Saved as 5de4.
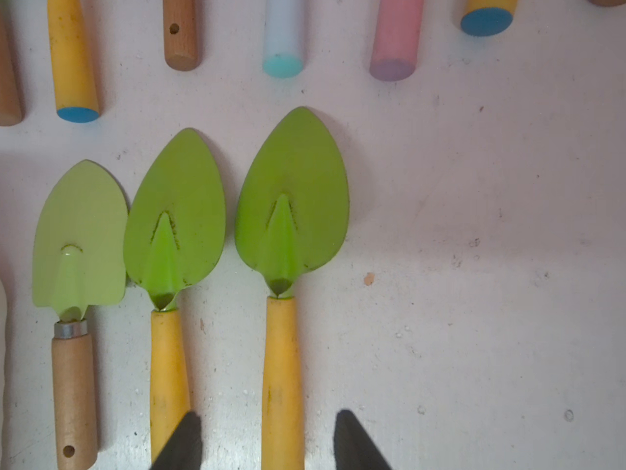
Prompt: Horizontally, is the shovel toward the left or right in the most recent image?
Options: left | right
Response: left

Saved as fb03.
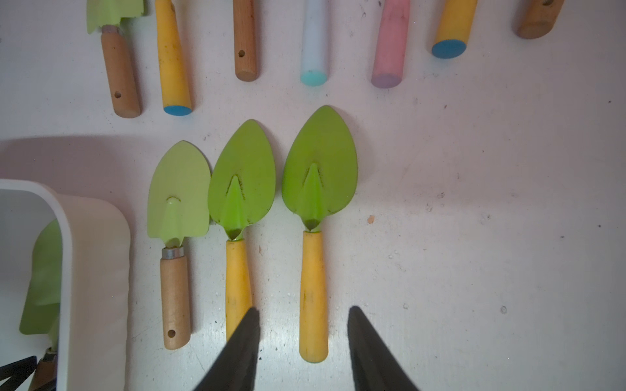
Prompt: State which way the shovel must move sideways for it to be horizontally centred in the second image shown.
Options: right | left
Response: right

